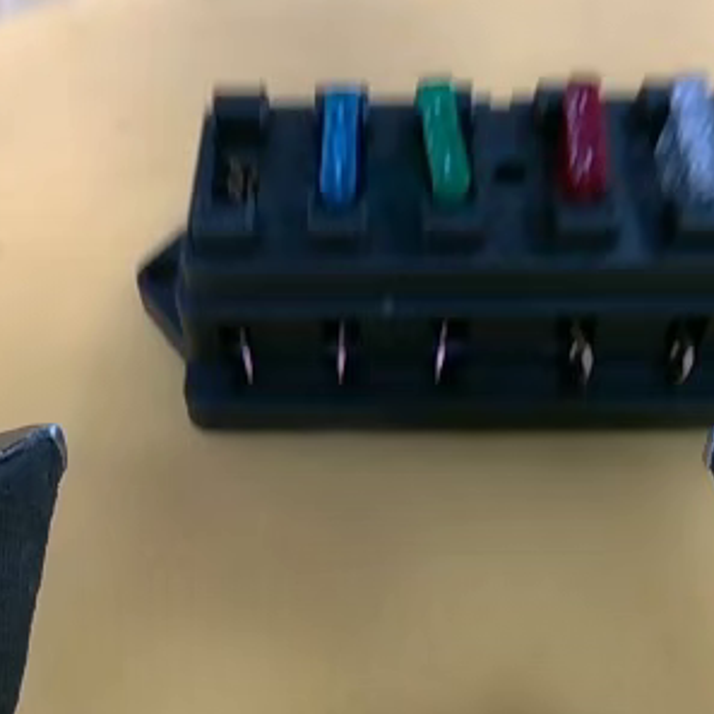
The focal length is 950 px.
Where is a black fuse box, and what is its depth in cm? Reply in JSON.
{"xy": [525, 301], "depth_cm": 12.9}
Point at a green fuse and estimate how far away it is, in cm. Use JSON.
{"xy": [433, 97], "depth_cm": 13.5}
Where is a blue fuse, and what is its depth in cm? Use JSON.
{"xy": [342, 109], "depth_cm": 13.8}
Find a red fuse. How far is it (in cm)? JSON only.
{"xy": [582, 145], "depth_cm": 12.8}
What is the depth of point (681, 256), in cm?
12.4
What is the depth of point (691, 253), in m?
0.124
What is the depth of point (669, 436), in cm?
14.0
